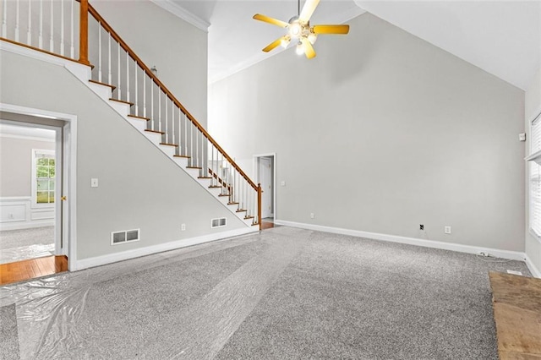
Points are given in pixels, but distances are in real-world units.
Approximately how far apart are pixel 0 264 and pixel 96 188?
5.82ft

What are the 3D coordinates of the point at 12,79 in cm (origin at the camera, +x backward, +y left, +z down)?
(-282, 291, -114)

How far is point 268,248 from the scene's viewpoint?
4426 millimetres

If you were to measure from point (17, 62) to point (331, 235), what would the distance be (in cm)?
552

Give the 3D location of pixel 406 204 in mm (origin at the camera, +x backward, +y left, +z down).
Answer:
(-4680, -2536, 466)

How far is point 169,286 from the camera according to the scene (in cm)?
280

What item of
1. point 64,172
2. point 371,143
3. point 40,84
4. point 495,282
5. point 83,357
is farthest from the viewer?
point 371,143

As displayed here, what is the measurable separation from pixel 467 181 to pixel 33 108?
620cm

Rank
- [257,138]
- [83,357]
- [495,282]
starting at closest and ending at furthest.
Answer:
1. [83,357]
2. [495,282]
3. [257,138]

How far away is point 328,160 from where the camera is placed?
5738 mm

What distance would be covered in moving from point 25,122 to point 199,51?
3612mm

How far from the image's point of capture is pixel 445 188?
429 centimetres

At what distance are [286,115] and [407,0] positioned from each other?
3.62m

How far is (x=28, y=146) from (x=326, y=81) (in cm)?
777

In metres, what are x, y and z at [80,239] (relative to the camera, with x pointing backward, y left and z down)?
(-3.31, 2.51, 0.79)

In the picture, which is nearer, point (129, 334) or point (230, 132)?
point (129, 334)

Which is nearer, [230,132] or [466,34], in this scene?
[466,34]

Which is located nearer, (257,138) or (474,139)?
(474,139)

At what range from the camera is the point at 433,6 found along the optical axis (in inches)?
118

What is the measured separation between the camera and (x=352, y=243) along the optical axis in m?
4.69

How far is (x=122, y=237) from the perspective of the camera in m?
3.73

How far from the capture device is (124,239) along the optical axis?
3750 millimetres

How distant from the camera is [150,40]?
495 cm
